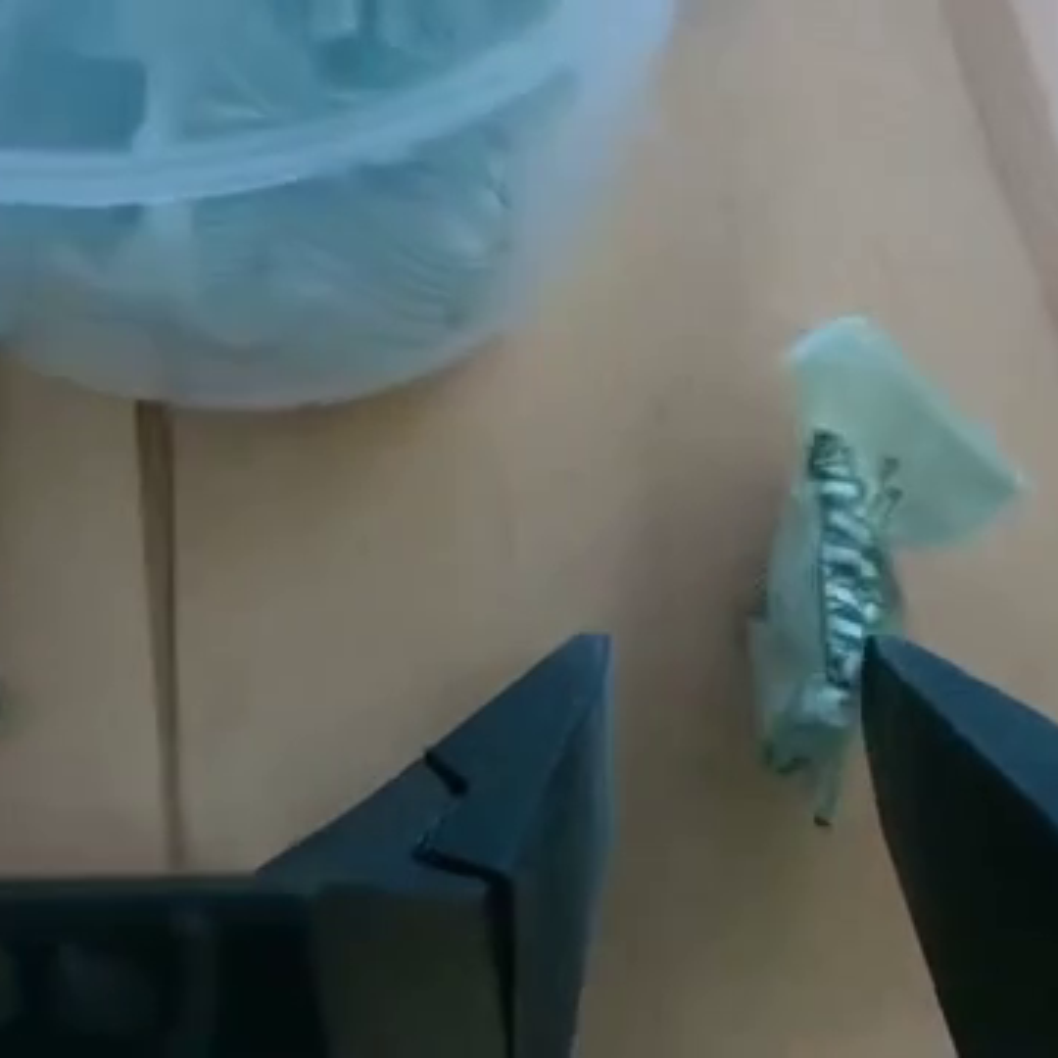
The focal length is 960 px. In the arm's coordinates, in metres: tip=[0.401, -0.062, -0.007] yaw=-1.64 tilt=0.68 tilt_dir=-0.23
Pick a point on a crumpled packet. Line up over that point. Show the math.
Crumpled packet: pixel (850, 559)
Where the gripper would land: (761, 688)
Gap right in the image ≈ 0.008 m
Gap up in the image ≈ 0.013 m
Image right, in the arm's axes = (cos(yaw), sin(yaw)) = (cos(-1.64), sin(-1.64)) = (-0.069, -0.998)
Image up, in the arm's axes = (-sin(yaw), cos(yaw)) = (0.998, -0.069)
Move = gap right × image right + gap up × image up = 0.008 × (-0.069, -0.998) + 0.013 × (0.998, -0.069) = (0.012, -0.009) m
New position = tip + move = (0.401, -0.062) + (0.012, -0.009) = (0.413, -0.071) m
Distance to move = √(0.012² + (-0.009)²) = 0.015 m
Lined up already (within 0.02 m)? 0.015 < 0.02, so yes
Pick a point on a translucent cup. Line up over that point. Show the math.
Translucent cup: pixel (174, 204)
Where the gripper would land: (761, 688)
Gap right in the image ≈ -0.047 m
Gap up in the image ≈ 0.019 m
Image right, in the arm's axes = (cos(yaw), sin(yaw)) = (cos(-1.64), sin(-1.64)) = (-0.069, -0.998)
Image up, in the arm's axes = (-sin(yaw), cos(yaw)) = (0.998, -0.069)
Move = gap right × image right + gap up × image up = -0.047 × (-0.069, -0.998) + 0.019 × (0.998, -0.069) = (0.022, 0.046) m
New position = tip + move = (0.401, -0.062) + (0.022, 0.046) = (0.423, -0.016) m
Distance to move = √(0.022² + 0.046²) = 0.051 m
Lined up already (within 0.02 m)? 0.051 ≥ 0.02, so no
